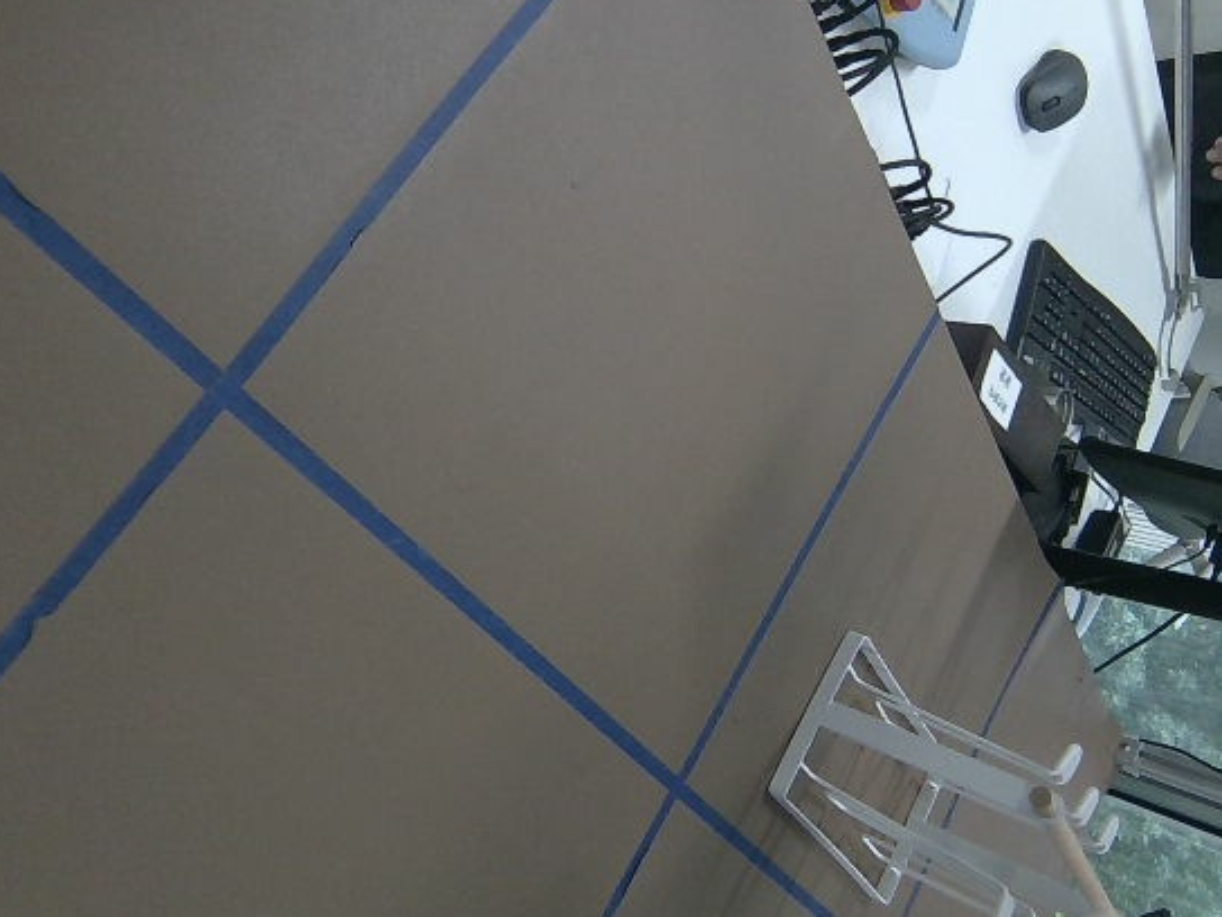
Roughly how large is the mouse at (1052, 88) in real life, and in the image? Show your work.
Physical size ≈ 8.0 cm
Edge pixels: (1052, 50), (1052, 129)
Apparent size = 129 − 50 = 79 px
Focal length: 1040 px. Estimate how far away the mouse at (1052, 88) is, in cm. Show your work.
Distance = focal length × physical size ÷ apparent size = 1040 × 8.0 ÷ 79 = 105.3 cm
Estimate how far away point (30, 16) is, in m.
0.334
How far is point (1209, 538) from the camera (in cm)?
108.2
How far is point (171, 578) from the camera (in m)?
0.396
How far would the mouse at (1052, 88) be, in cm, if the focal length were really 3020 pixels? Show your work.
Distance = focal length × physical size ÷ apparent size = 3020 × 8.0 ÷ 79 = 305.8 cm
